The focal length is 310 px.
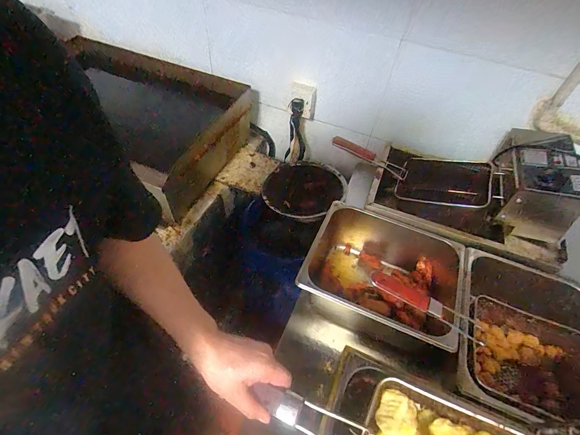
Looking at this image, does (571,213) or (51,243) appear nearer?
(51,243)

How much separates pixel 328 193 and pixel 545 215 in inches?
22.21

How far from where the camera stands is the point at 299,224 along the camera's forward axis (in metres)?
0.947

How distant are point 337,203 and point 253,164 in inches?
16.11

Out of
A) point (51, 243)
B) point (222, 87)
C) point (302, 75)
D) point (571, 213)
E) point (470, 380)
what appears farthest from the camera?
point (222, 87)

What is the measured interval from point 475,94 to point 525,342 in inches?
22.53

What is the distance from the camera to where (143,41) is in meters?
1.060

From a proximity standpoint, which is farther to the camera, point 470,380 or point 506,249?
point 506,249

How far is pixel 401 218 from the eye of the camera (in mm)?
741

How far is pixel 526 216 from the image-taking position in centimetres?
70.1

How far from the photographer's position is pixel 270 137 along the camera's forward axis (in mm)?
1168

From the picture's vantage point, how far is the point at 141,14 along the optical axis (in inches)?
39.87

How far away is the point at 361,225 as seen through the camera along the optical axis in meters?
0.805

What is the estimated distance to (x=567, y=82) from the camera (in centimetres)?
68.8

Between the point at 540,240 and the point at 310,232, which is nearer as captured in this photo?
the point at 540,240

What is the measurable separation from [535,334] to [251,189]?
81.0 cm

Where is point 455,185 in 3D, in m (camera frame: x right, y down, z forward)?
(0.448, -0.086, 0.834)

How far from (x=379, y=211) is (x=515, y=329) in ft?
1.237

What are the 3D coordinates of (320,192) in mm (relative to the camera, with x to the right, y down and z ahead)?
(104, -85, 1038)

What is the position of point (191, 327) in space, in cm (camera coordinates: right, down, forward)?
(-13.3, 14.9, 41.8)

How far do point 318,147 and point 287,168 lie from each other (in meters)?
0.135

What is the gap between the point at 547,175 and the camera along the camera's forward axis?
27.18 inches

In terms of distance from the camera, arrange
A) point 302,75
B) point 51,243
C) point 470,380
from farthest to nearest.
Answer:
1. point 302,75
2. point 470,380
3. point 51,243
